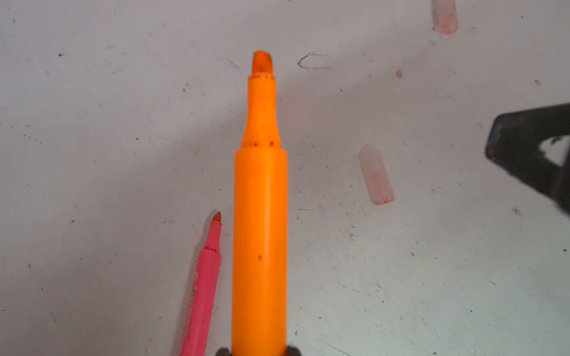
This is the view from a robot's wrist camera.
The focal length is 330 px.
### How long would a straight line from the point at <364, 298> to the uncapped neon orange marker pen at <259, 249> be?
Roughly 166 mm.

### How far does the point at <33, 88> lie from the point of view of this shot?
It's roughly 248 mm from the lens.

### the depth at the uncapped neon orange marker pen at <259, 249>?
It's roughly 85 mm from the lens.

### Has the point at <465, 296> got more than 100 mm of space between it and the camera? Write 1 for yes and 0 for no.
1

### Is the gap between the camera and the point at <143, 109> smaller than 200 mm? Write 1 for yes and 0 for no.
0

